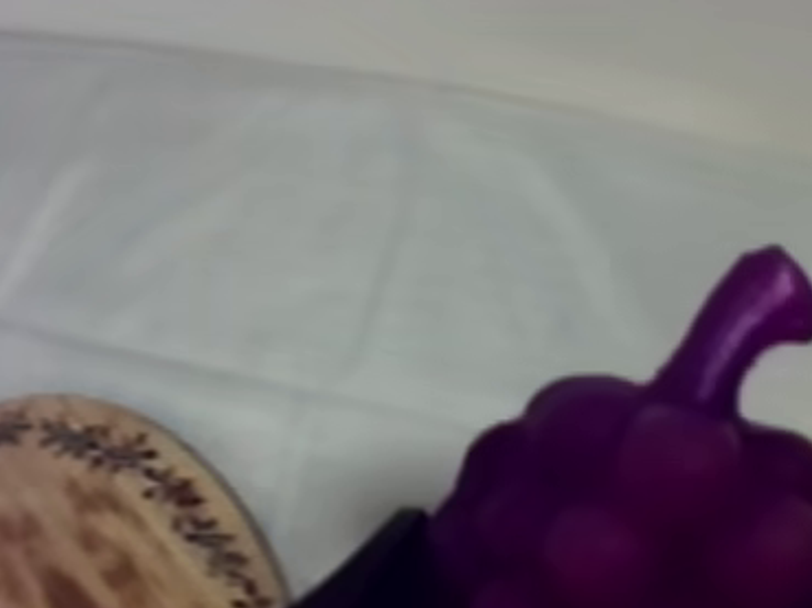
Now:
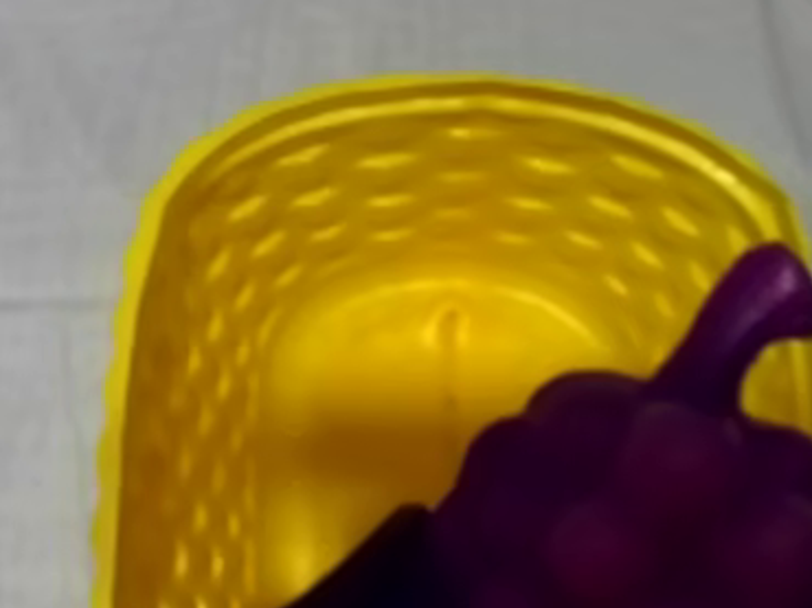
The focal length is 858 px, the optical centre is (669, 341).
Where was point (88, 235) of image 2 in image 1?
hidden
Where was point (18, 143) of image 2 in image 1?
[591, 327]
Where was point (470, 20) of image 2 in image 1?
out of view
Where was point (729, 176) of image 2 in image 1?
out of view
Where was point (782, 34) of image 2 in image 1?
out of view
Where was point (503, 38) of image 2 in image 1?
out of view
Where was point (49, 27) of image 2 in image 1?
[611, 224]
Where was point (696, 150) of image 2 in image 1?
out of view
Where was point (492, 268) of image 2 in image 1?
out of view
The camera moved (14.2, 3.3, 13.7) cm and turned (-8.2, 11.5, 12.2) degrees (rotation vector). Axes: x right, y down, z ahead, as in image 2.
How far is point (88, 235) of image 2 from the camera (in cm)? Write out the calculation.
Same point in image 1: hidden, so can't triangulate
Depth by eye ≈ 27.4 cm
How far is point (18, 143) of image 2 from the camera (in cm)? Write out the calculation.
Same point in image 1: (591, 327)
Lens distortion: too large to triangulate
Depth by eye ≈ 27.5 cm
